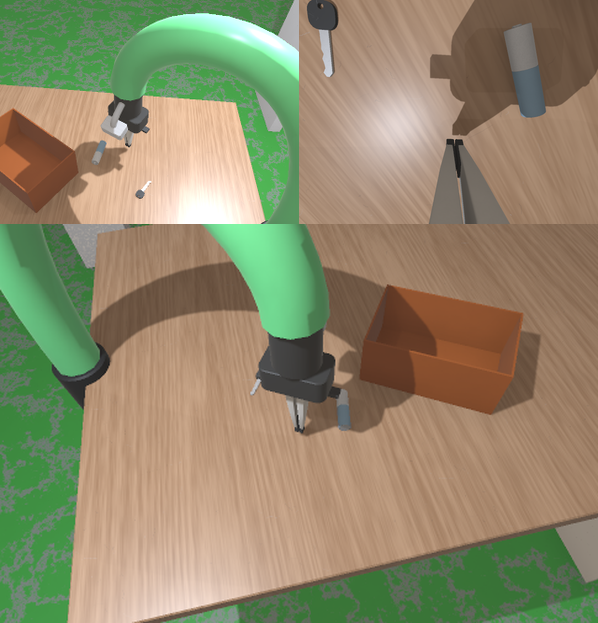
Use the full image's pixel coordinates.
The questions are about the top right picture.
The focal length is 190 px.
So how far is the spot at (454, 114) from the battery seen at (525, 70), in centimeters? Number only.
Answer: 6.3
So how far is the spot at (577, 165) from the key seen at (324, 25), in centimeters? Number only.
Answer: 23.8
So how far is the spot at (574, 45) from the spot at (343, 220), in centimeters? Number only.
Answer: 26.0
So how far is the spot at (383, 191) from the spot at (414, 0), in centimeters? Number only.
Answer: 16.6
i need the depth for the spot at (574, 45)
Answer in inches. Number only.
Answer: 5.5
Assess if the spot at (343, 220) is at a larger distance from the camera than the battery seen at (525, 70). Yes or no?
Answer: yes
